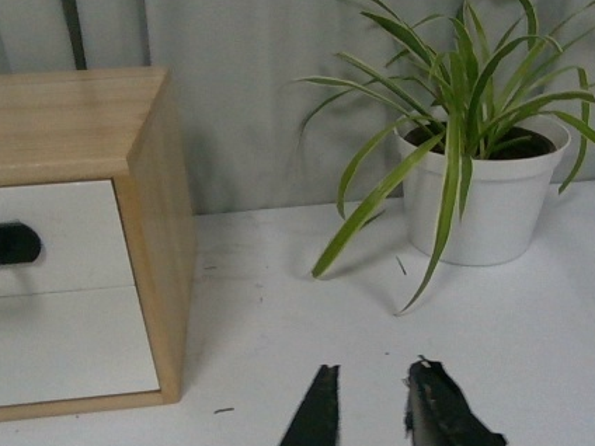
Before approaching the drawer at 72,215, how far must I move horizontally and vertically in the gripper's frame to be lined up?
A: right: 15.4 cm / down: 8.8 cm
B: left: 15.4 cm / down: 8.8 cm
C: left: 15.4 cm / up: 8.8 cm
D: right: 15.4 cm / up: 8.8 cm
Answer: B
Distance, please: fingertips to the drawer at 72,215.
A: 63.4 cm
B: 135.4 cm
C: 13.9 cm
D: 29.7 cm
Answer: D
